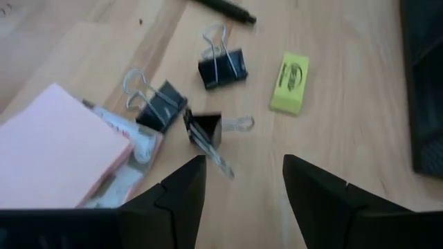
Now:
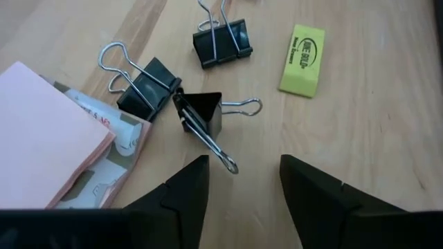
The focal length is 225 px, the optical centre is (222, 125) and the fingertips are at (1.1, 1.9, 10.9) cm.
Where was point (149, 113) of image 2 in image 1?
[161, 126]
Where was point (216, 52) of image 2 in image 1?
[217, 75]
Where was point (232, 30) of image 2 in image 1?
[231, 57]
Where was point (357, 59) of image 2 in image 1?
[336, 82]
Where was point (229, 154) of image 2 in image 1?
[227, 163]
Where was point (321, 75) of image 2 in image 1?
[305, 96]
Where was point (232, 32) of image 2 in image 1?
[231, 59]
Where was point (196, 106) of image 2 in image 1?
[200, 122]
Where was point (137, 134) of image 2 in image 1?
[152, 145]
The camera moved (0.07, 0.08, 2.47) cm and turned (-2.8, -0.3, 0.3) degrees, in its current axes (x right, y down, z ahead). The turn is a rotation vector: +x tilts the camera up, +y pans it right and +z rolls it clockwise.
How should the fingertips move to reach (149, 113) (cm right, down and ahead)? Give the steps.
In image 1: (161, 126)
Lens distortion: small
With the camera's turn undone = (161, 126) rotated by (2.8, 0.3, -0.3) degrees = (162, 115)
Shift in x = 162 − 149 = 13 px
Pixels from centre = 162 − 222 = -60 px
Depth = (focal length × move right − pixels from centre × move ahead) ÷ shift = (225 × 0.07 − (-60) × 2.47) ÷ 13 = (15.75 − (-148.2)) ÷ 13 = 163.95 ÷ 13 = 12.6 cm
Right of the camera = (x − centre x) × depth ÷ focal length = (149 − 222) × 12.6 ÷ 225 = -4.1 cm
Down from the camera = (y − centre y) × depth ÷ focal length = (113 − 125) × 12.6 ÷ 225 = -0.7 cm
From the fingertips = (right, down, depth) − fingertips = (-4.1, -0.7, 12.6) − (1.1, 1.9, 10.9) = (-5.2, -2.6, 1.7) cm
Between the fingers? no
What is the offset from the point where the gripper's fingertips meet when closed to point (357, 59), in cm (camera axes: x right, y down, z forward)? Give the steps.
In image 1: (336, 82)
Lens distortion: small
With the camera's turn undone = (336, 82) rotated by (2.8, 0.3, -0.3) degrees = (338, 70)
Shift in x = 338 − 357 = -19 px
Pixels from centre = 338 − 222 = 116 px
Depth = (focal length × move right − pixels from centre × move ahead) ÷ shift = (225 × 0.07 − 116 × 2.47) ÷ (-19) = (15.75 − 286.52) ÷ (-19) = -270.77 ÷ (-19) = 14.3 cm
Right of the camera ≈ 8.7 cm
Down from the camera ≈ -4.3 cm
From the fingertips = (right, down, depth) − fingertips = (8.7, -4.3, 14.3) − (1.1, 1.9, 10.9) = (7.6, -6.2, 3.4) cm
Between the fingers? no
